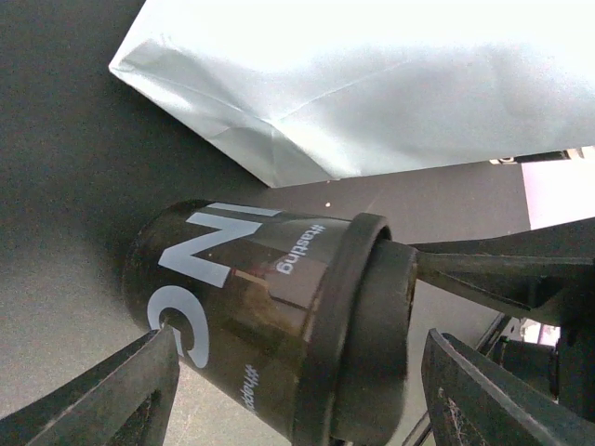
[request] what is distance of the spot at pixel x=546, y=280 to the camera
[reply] 14.4 centimetres
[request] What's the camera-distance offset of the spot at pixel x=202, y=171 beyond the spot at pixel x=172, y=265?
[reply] 6.9 centimetres
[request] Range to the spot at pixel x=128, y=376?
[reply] 7.0 centimetres
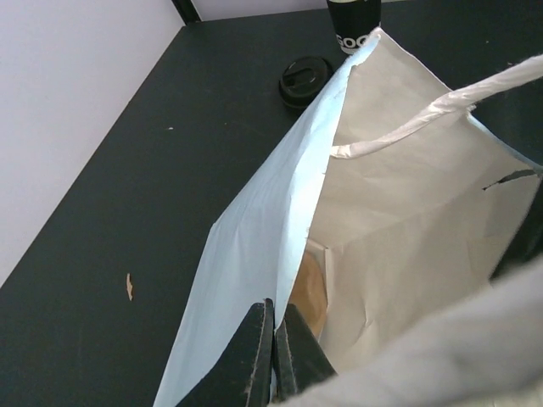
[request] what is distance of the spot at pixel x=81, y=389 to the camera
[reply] 39.3 centimetres
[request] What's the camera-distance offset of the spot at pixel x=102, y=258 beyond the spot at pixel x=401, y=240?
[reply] 22.1 centimetres
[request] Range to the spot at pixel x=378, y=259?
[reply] 28.3 centimetres
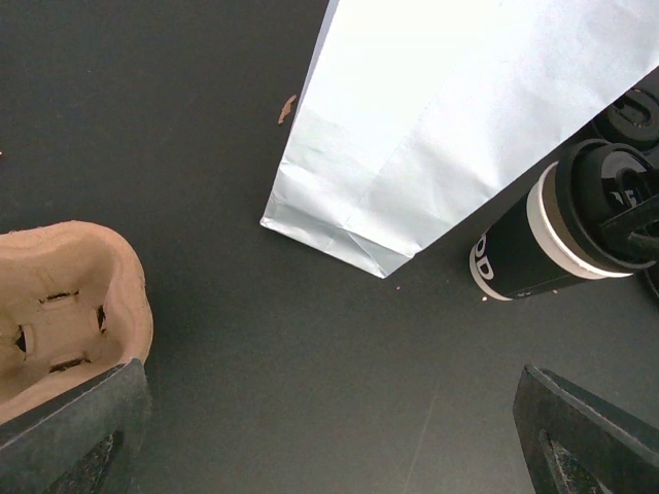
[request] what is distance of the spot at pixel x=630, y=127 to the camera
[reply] 42.7 centimetres
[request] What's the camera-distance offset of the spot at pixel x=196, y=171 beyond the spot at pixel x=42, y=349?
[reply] 9.3 centimetres
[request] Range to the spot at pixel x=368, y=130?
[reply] 20.4 centimetres
